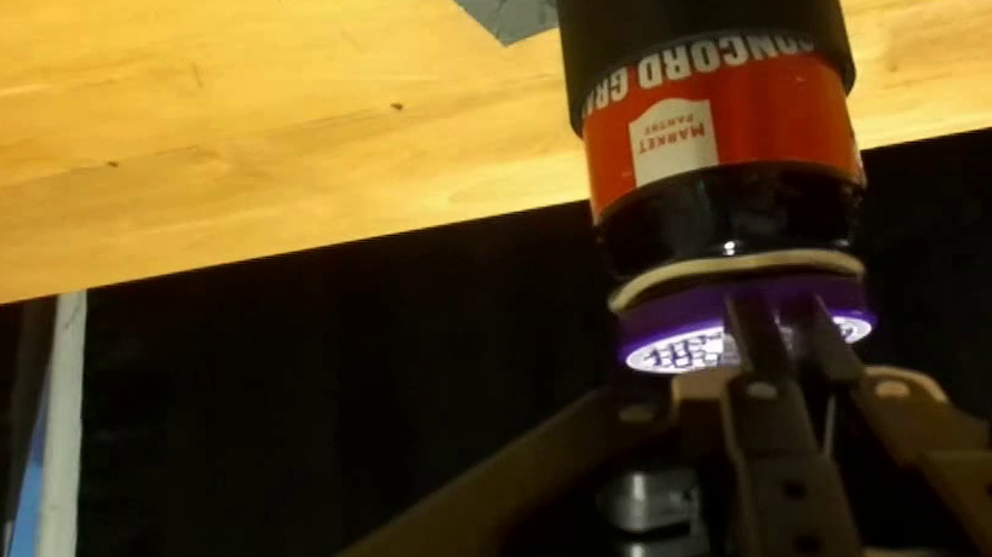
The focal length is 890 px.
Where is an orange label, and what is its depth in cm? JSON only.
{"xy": [728, 99], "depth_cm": 21.1}
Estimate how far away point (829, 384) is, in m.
0.141
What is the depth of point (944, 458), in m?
0.104
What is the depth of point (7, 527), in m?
0.713
